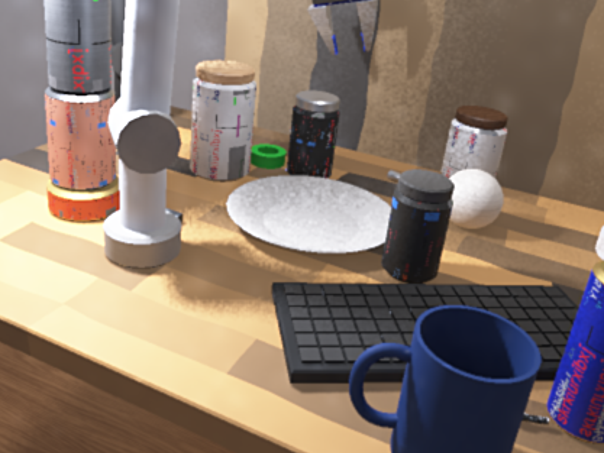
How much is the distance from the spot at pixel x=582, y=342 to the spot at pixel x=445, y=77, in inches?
30.9

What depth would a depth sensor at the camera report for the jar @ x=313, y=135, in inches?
33.0

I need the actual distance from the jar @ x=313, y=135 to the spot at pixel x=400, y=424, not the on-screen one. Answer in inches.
18.7

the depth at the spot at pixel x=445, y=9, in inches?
44.0

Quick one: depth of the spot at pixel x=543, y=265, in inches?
29.1

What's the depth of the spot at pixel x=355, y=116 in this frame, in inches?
49.8

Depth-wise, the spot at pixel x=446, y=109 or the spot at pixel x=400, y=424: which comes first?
spot at pixel x=400, y=424

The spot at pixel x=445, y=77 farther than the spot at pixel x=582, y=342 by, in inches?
27.3

